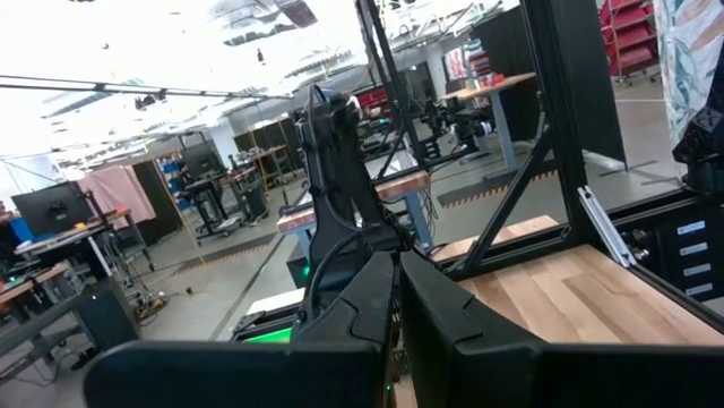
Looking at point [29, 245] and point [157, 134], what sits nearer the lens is point [29, 245].
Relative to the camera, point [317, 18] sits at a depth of 16 feet.
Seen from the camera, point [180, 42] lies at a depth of 15 feet.
